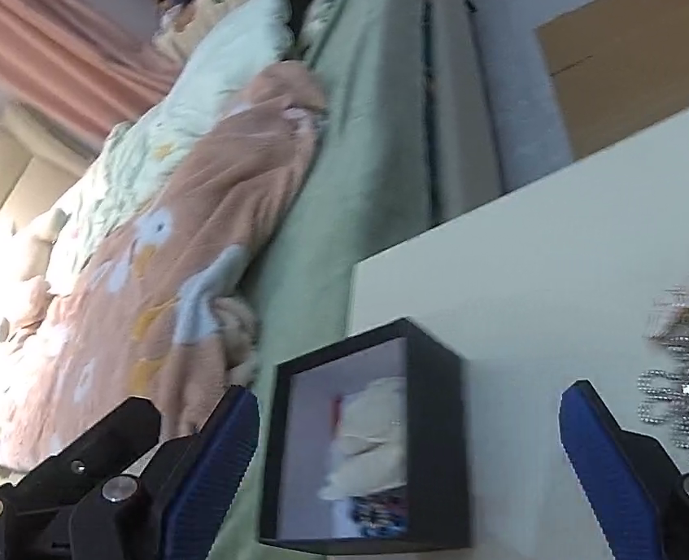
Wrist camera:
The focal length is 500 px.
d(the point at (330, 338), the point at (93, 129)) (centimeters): 228.6
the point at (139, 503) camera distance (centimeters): 7.8
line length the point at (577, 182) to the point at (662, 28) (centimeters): 92.5
